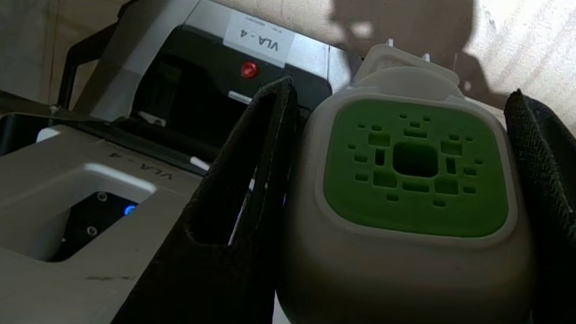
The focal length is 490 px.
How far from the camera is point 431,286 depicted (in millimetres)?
75

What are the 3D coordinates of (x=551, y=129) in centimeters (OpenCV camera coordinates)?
(5.2, -0.6, 9.1)

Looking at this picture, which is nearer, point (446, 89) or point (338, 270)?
point (338, 270)

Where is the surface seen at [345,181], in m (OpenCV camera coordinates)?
(0.010, 0.003, 0.085)

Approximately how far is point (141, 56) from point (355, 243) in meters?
0.76

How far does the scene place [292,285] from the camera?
0.08 m

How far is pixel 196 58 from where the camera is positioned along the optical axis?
75.9 cm

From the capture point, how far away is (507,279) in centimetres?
7.6

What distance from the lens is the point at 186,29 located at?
75.2 centimetres

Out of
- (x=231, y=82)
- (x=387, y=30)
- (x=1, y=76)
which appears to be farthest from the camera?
(x=1, y=76)

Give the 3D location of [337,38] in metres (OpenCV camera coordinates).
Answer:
(0.024, -0.061, 0.237)

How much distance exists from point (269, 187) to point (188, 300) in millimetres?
25

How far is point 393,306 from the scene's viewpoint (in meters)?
0.08

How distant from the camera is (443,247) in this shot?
77mm

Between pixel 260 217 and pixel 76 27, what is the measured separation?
113.0cm

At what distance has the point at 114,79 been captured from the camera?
79.8 cm

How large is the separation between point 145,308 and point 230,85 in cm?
69.9

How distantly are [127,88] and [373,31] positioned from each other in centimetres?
64.2

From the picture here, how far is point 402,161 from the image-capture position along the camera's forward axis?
0.09 metres

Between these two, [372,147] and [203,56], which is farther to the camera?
[203,56]

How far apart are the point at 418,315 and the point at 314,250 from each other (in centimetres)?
1.9

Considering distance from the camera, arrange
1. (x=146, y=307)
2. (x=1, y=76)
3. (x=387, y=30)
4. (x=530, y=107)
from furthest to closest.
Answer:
(x=1, y=76), (x=387, y=30), (x=530, y=107), (x=146, y=307)
